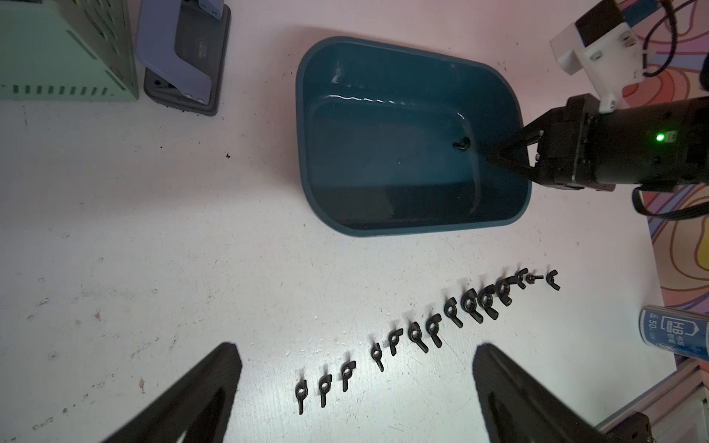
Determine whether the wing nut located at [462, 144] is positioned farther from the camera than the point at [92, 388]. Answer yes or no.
Yes
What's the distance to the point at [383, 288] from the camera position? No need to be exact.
Approximately 28 cm
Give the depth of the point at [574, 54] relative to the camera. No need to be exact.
Approximately 22 cm
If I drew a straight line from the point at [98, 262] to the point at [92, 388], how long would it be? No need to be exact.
Approximately 9 cm
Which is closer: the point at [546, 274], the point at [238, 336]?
The point at [238, 336]
